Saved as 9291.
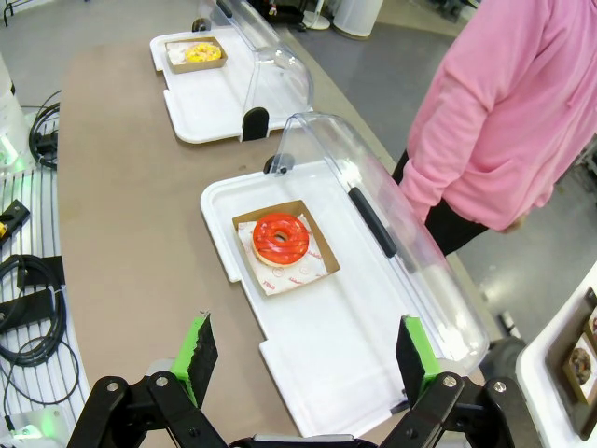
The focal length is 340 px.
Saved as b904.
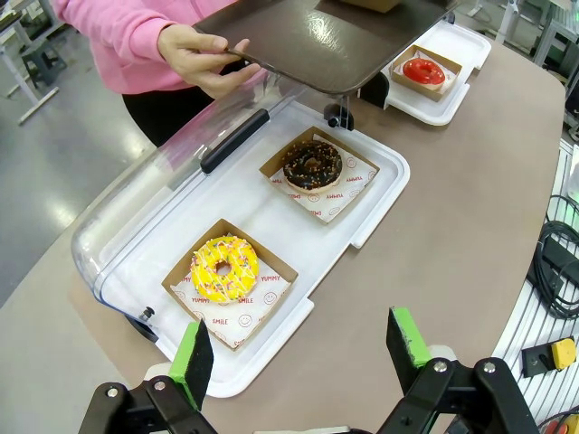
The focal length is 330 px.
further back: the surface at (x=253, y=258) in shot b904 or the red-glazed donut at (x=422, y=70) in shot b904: The red-glazed donut at (x=422, y=70) in shot b904.
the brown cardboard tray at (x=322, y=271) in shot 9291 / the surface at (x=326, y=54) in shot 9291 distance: 261.3 cm.
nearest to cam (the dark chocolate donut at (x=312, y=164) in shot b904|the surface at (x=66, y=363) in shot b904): The dark chocolate donut at (x=312, y=164) in shot b904.
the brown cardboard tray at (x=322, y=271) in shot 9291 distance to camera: 54.0 cm.
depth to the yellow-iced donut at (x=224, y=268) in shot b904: 43.7 cm.
